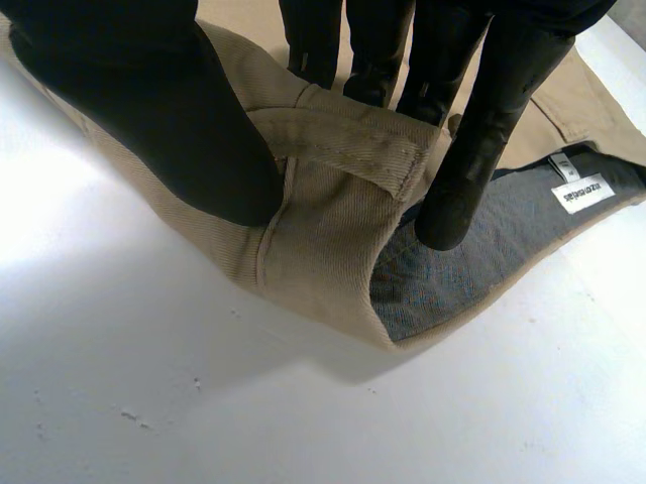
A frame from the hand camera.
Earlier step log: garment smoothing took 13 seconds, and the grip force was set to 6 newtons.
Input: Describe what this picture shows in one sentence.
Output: A black robotic hand is over a tan garment with a dark grey inner lining, lying on a white surface.
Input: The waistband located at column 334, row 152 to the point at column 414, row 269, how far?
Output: I get 6.6 cm.
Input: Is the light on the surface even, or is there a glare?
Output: There's a bright glare at the left.
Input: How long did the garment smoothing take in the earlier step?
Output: 13 seconds
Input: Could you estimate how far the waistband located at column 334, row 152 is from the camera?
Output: Close to 9.3 cm.
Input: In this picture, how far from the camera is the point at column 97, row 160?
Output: 11.8 cm, roughly.
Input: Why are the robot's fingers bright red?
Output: The robot's fingers are black, not red.
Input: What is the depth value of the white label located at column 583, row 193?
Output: 22.3 cm or so.
